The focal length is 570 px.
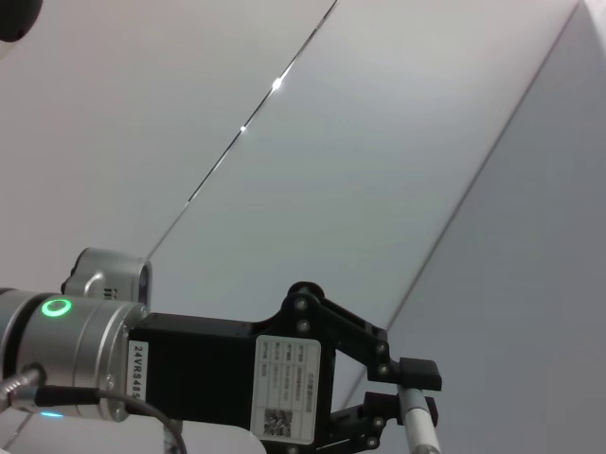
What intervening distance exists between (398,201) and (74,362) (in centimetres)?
72.0

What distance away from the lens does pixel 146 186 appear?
0.739 m

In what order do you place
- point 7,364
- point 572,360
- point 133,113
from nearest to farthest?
point 7,364 → point 572,360 → point 133,113

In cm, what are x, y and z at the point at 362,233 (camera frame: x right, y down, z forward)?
(8.0, 0.7, 86.9)

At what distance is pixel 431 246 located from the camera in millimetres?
917

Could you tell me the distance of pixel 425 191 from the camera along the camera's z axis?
91.9 cm

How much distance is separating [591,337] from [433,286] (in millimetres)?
269

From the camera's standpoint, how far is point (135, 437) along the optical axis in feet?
2.377

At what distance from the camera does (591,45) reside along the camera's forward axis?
954 mm

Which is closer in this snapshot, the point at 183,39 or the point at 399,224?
the point at 183,39

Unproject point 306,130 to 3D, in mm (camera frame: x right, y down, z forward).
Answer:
(-4, -143, 842)

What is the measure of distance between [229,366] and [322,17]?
726 mm

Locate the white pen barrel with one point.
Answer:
[419, 431]

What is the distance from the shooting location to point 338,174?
0.858 m

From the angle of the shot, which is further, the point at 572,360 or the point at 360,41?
the point at 360,41

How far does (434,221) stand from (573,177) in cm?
21.5

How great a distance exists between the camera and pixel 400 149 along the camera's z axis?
0.904 meters

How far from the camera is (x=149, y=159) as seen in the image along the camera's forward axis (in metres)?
0.742
